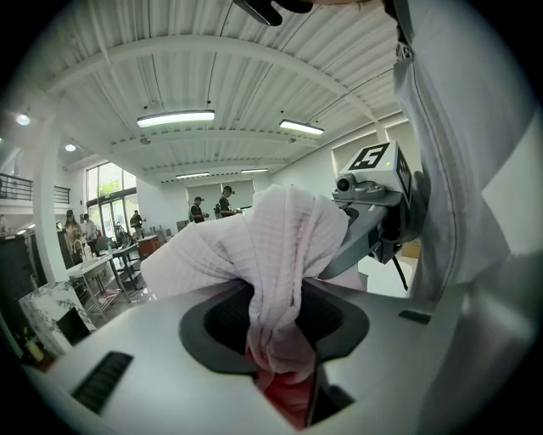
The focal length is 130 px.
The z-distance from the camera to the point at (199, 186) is 450 centimeters.
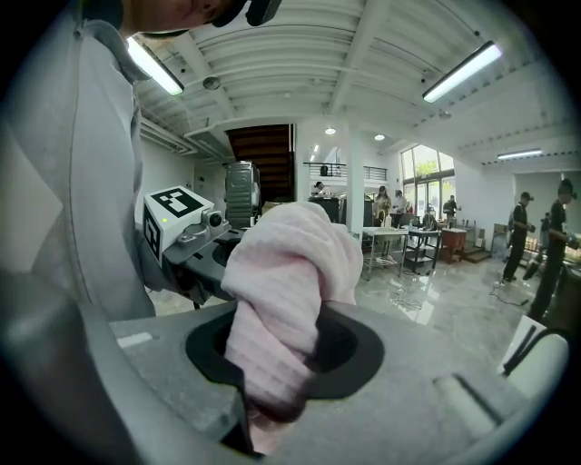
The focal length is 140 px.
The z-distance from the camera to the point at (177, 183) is 266 centimeters.
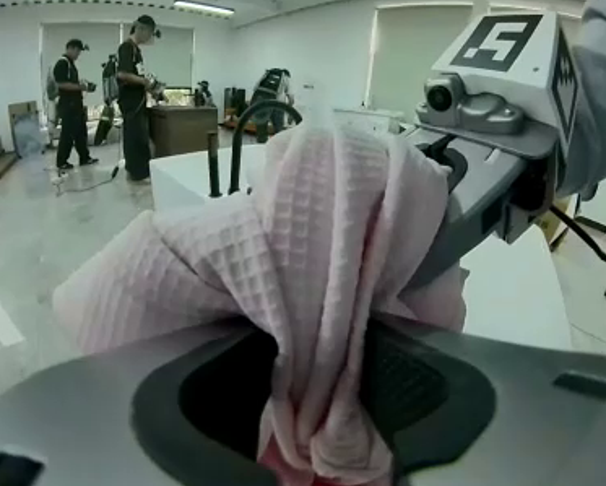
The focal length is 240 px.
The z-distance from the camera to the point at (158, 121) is 181 centimeters.
